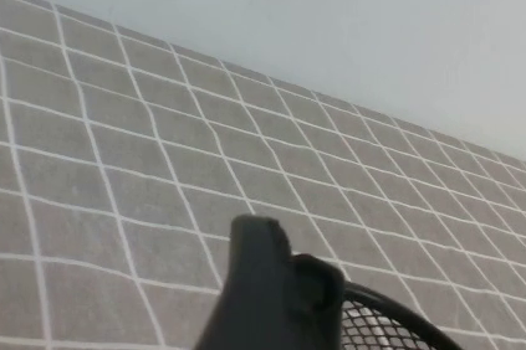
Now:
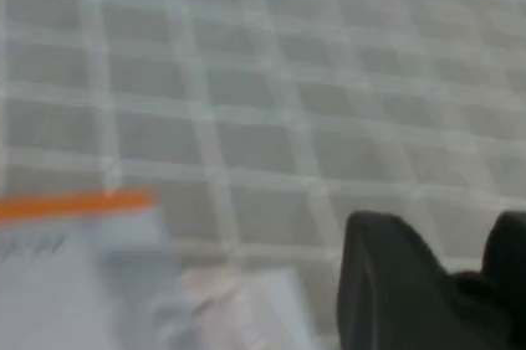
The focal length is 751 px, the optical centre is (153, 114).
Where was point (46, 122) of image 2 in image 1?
out of view
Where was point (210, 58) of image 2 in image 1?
out of view
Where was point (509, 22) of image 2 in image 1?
[197, 126]
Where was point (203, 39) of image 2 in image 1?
out of view
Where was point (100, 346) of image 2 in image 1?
out of view
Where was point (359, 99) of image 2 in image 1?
[17, 170]
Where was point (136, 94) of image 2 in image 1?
out of view
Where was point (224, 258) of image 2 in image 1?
out of view
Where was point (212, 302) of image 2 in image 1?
out of view
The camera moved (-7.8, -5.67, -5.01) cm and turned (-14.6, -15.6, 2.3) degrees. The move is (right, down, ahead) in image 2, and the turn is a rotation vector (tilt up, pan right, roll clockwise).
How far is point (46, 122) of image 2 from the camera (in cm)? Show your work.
In image 1: out of view, so can't triangulate
Depth ~ 33.8 cm
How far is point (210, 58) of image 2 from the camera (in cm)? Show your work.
In image 1: out of view, so can't triangulate
Depth ~ 40.0 cm
